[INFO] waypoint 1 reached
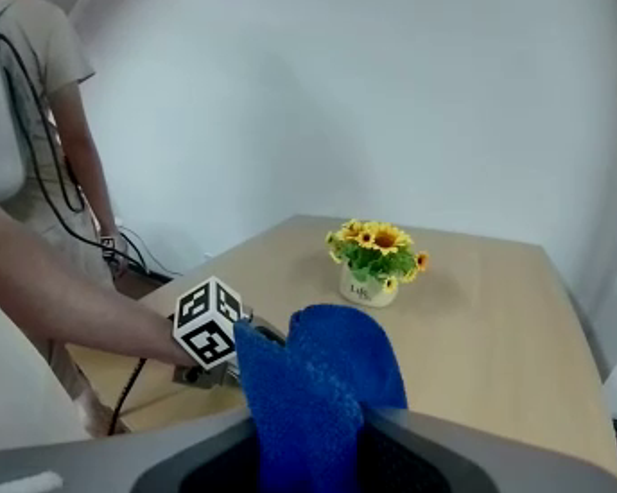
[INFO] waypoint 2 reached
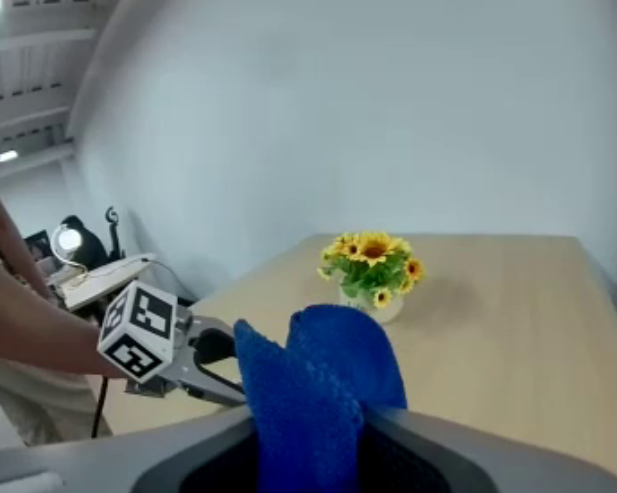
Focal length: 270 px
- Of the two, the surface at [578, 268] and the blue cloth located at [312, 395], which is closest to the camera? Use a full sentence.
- Depth-wise, of the surface at [578, 268] and the blue cloth located at [312, 395], the nearer is the blue cloth located at [312, 395].
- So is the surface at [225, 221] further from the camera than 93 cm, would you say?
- Yes
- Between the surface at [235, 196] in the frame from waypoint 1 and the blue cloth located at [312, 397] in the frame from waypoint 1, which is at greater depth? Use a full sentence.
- Depth comparison of the surface at [235, 196] in the frame from waypoint 1 and the blue cloth located at [312, 397] in the frame from waypoint 1: the farther is the surface at [235, 196] in the frame from waypoint 1.
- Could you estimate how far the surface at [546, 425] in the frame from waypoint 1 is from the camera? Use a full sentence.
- Seen from the camera, the surface at [546, 425] in the frame from waypoint 1 lies at a depth of 24.6 cm.
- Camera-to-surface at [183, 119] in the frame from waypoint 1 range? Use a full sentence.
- The depth of the surface at [183, 119] in the frame from waypoint 1 is 136.4 cm.
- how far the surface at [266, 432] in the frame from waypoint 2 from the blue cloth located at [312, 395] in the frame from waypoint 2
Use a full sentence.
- From the surface at [266, 432] in the frame from waypoint 2 to the blue cloth located at [312, 395] in the frame from waypoint 2 it is 2.1 cm.
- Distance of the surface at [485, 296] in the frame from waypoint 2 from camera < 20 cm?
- No
